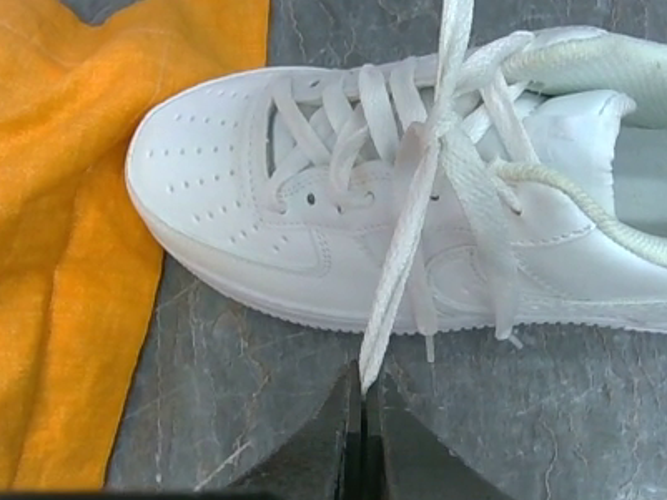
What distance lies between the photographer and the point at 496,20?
289 millimetres

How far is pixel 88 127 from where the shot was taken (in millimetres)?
265

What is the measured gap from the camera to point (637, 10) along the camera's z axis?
272 millimetres

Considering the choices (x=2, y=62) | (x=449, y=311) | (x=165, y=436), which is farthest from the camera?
(x=165, y=436)

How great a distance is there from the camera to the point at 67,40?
320 millimetres

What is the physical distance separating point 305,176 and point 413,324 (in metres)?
0.069

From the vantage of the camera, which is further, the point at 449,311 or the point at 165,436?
the point at 165,436

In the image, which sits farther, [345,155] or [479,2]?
[479,2]

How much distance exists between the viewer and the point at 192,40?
1.004ft

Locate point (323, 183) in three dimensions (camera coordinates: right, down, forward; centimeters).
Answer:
(-0.3, -2.2, 21.9)

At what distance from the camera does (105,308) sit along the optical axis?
0.968ft

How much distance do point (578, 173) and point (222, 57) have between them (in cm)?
19.9

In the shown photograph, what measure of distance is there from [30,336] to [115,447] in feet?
0.241

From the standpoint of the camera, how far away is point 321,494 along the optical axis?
7.7 cm

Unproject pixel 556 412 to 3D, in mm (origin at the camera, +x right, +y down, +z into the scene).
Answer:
(91, 66, 257)

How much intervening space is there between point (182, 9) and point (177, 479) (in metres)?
0.222

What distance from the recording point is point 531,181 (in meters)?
0.164
